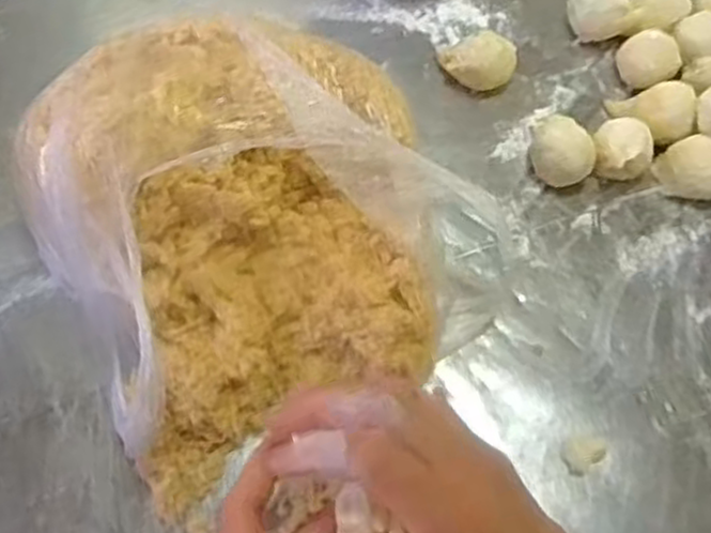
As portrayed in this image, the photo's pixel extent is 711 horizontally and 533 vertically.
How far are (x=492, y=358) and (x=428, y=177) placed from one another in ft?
0.409

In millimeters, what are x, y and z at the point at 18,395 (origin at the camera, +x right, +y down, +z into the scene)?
(-207, 79, 490)

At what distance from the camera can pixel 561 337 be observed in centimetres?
52.0

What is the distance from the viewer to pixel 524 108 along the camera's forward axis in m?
0.588

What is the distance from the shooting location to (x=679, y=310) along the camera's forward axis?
52.8 centimetres

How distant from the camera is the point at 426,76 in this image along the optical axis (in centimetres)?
59.8

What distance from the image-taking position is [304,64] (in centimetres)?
48.0

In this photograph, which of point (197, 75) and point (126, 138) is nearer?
point (126, 138)

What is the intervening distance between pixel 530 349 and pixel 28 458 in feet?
1.025

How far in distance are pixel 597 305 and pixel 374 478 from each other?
0.827 feet

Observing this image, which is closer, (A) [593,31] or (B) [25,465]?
(B) [25,465]

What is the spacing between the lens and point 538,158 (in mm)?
550

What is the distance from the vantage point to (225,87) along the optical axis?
47.2 centimetres

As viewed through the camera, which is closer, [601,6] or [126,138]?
[126,138]

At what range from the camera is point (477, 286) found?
52.9cm

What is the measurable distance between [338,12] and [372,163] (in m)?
0.211

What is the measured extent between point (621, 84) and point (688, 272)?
150 mm

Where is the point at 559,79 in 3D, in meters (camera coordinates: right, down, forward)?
(0.150, -0.137, 0.598)

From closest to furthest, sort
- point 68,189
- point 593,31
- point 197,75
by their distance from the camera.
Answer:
point 68,189 → point 197,75 → point 593,31

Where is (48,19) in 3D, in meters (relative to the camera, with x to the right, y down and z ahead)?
(-0.235, -0.189, 0.605)

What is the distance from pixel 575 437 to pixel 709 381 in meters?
0.092

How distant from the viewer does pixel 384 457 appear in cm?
33.9

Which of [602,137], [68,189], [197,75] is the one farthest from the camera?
[602,137]
